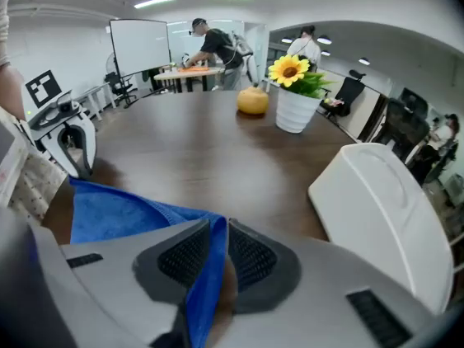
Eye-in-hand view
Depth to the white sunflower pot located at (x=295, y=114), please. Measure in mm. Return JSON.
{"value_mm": 253}
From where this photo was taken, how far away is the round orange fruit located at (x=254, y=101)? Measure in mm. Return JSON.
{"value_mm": 332}
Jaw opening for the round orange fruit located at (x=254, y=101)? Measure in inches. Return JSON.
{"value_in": 3.7}
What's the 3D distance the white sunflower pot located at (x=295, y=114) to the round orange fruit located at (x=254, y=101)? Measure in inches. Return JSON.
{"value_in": 5.0}
